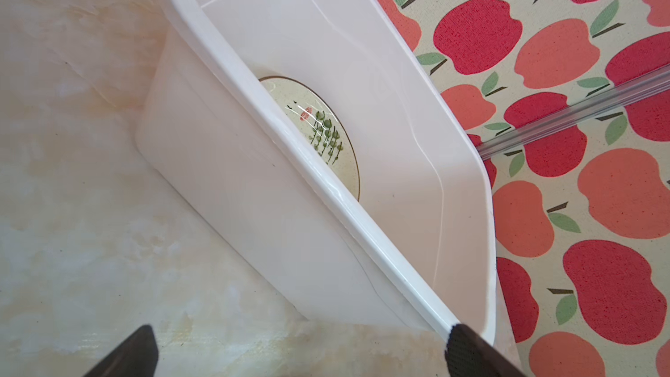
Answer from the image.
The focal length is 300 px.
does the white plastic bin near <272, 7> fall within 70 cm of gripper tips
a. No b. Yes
b
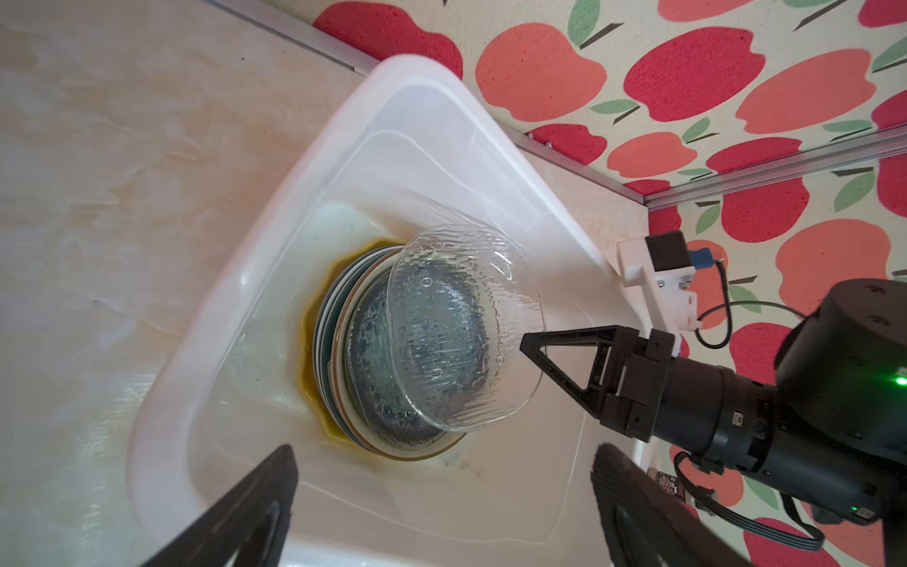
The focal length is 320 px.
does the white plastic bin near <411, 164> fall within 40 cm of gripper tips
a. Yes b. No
a
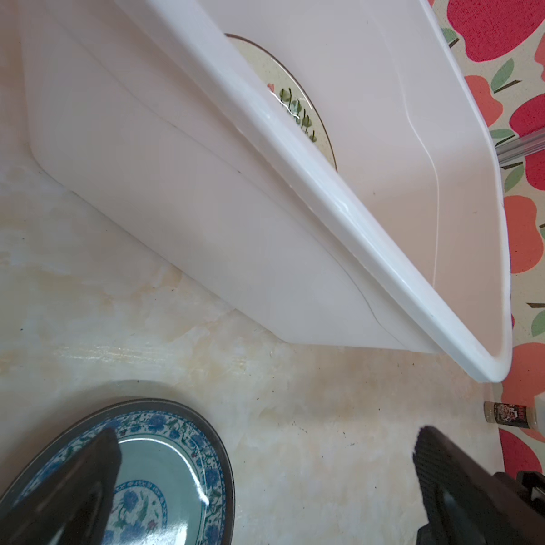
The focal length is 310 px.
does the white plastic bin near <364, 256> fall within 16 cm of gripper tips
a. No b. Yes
b
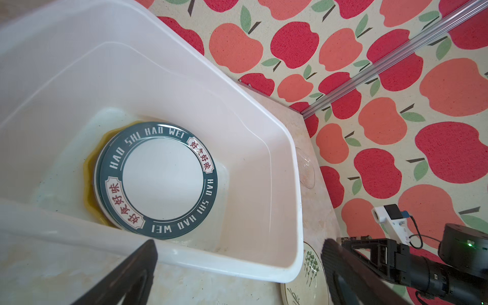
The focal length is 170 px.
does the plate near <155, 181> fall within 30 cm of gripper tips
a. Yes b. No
a
